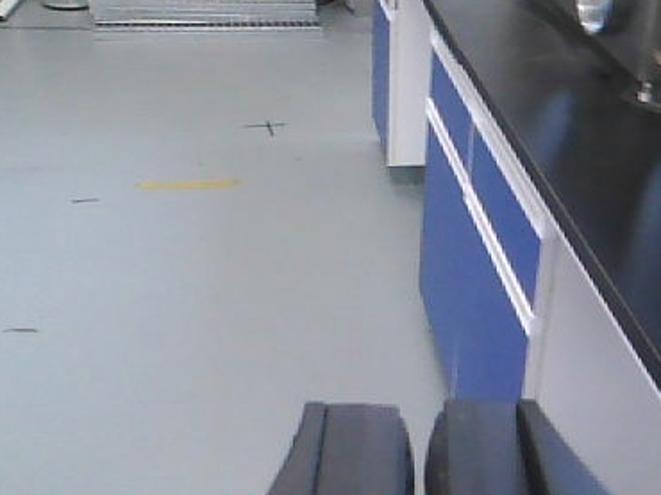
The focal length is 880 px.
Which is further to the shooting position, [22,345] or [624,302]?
[22,345]

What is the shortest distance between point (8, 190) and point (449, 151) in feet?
4.926

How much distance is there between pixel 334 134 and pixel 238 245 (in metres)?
0.781

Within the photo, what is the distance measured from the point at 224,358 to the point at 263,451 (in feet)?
0.985

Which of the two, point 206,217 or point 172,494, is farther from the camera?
point 206,217

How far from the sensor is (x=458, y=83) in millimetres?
1437

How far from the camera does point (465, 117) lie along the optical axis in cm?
140.7

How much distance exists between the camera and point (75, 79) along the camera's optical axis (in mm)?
3371

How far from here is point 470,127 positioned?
4.482 feet

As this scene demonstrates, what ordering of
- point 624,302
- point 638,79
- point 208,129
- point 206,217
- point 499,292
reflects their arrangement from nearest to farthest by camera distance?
point 624,302, point 638,79, point 499,292, point 206,217, point 208,129

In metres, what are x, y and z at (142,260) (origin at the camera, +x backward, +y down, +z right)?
(-2.243, 0.030, -0.461)

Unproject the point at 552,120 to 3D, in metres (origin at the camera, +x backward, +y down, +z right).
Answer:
(-1.066, -0.157, 0.274)

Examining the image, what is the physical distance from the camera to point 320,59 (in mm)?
3620

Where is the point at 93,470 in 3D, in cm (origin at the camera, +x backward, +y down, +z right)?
(-161.5, 39.2, -41.1)

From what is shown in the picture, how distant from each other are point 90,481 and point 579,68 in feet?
3.531

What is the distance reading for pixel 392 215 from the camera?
2.438m

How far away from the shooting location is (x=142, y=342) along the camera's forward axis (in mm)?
1942

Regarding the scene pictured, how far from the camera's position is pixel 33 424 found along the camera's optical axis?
5.665 feet

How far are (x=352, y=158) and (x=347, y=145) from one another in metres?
0.098

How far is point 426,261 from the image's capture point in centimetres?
185.0

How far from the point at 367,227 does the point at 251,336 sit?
0.562 meters

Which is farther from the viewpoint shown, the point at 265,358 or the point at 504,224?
the point at 265,358

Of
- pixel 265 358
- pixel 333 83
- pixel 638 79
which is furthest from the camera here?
pixel 333 83
